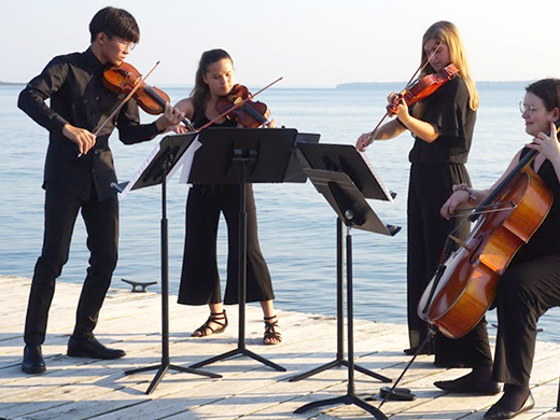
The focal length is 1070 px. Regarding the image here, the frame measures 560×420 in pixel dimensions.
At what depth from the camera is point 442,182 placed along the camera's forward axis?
171 inches

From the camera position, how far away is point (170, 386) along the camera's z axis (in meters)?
4.14

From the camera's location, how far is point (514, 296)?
3.57 m

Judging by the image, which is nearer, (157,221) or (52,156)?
(52,156)

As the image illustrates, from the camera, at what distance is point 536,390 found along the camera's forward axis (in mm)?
4016

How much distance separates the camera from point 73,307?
562 cm

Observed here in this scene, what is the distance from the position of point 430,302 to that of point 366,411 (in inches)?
18.8

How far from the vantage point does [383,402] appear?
3747mm

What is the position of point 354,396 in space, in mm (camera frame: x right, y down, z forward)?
(266, 664, 3784)

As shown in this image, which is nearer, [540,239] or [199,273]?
[540,239]

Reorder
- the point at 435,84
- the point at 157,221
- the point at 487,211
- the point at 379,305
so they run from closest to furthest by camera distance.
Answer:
1. the point at 487,211
2. the point at 435,84
3. the point at 379,305
4. the point at 157,221

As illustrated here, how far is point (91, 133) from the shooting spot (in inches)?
164

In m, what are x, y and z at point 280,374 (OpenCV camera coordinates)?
(0.00, 0.66, 4.31)

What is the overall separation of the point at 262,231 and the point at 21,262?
3.13 m

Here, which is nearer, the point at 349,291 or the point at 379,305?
the point at 349,291

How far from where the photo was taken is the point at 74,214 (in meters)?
4.39

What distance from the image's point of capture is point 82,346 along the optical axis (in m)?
4.58

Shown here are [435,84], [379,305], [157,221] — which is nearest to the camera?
[435,84]

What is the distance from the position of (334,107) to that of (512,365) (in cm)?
5876

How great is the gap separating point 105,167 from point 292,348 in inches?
45.9

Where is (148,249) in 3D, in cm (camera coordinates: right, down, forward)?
(-141, 42, 1144)

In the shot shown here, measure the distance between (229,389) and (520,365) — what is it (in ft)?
3.70

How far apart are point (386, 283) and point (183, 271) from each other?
487 centimetres
